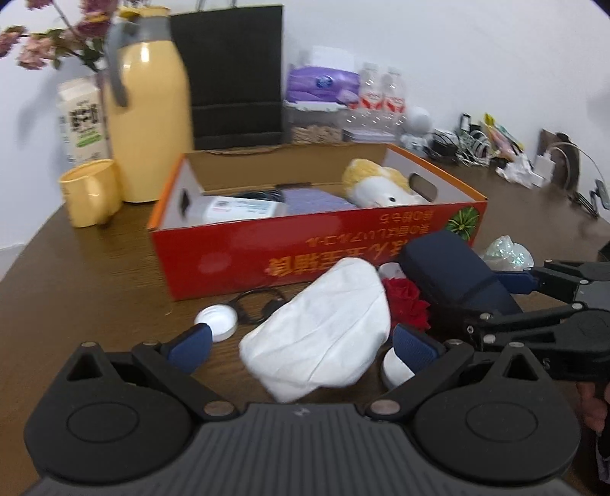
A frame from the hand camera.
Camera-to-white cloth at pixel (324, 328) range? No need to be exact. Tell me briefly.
The depth is 18 cm.
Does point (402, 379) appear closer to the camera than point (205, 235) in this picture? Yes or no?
yes
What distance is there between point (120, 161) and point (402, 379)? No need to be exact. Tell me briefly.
45 cm
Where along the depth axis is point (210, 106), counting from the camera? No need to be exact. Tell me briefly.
Roughly 46 cm.
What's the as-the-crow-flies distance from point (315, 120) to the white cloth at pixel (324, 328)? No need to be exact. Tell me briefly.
It comes to 45 cm.
